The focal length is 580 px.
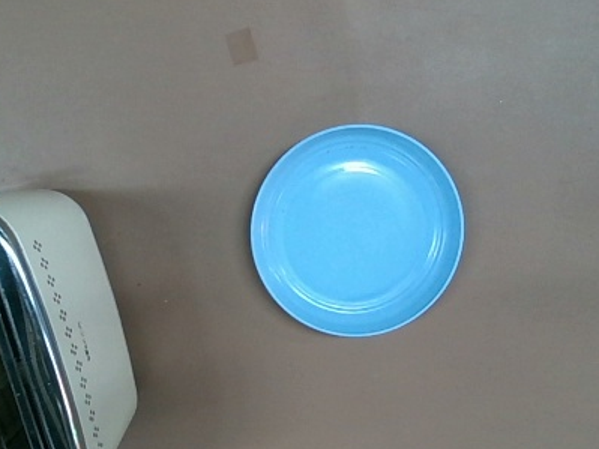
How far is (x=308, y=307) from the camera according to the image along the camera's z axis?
56.1cm

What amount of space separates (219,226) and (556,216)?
0.33 metres

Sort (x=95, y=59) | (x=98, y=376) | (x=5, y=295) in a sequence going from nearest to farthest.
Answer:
(x=5, y=295) < (x=98, y=376) < (x=95, y=59)

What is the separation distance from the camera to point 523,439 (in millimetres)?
603

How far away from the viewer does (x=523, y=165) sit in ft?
1.88

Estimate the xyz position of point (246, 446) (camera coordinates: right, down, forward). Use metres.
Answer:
(-0.054, 0.229, 0.584)

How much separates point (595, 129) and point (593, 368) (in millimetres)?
240

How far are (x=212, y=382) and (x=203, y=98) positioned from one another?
277mm

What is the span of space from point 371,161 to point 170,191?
0.630ft

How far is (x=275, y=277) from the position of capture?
0.55 m

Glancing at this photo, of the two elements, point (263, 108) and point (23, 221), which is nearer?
point (23, 221)

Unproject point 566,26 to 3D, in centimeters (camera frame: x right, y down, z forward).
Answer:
(24.8, -18.4, 56.3)

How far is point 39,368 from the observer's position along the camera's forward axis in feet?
1.25

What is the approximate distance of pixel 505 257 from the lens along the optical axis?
582 mm

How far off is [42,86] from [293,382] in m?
0.37

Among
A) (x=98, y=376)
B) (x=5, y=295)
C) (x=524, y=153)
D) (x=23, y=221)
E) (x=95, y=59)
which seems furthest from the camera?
(x=524, y=153)

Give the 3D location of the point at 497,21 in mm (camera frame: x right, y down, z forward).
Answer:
(183, -188, 559)

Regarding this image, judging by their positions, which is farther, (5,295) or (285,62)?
(285,62)

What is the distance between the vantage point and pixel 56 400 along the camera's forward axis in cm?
38.5

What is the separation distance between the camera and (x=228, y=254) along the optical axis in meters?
0.56

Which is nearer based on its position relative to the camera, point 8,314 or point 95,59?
point 8,314

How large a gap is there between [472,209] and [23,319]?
1.348ft

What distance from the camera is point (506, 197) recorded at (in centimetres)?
57.6
